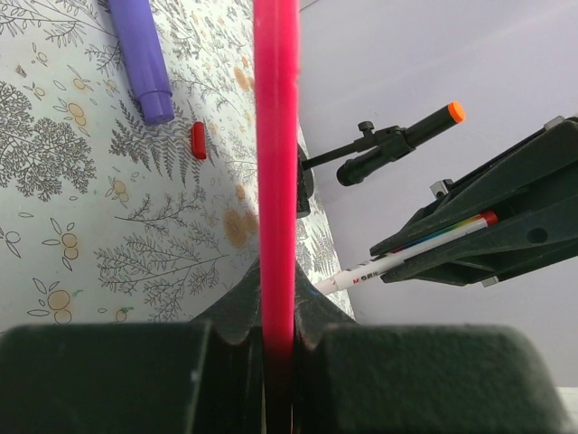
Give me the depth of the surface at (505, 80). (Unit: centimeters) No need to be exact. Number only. 65
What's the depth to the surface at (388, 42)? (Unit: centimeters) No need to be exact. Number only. 74
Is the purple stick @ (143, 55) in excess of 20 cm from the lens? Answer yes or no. yes
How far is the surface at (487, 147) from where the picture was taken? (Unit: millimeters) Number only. 665
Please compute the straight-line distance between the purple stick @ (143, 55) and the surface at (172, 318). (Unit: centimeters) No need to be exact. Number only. 22
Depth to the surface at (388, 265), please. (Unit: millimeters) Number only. 201
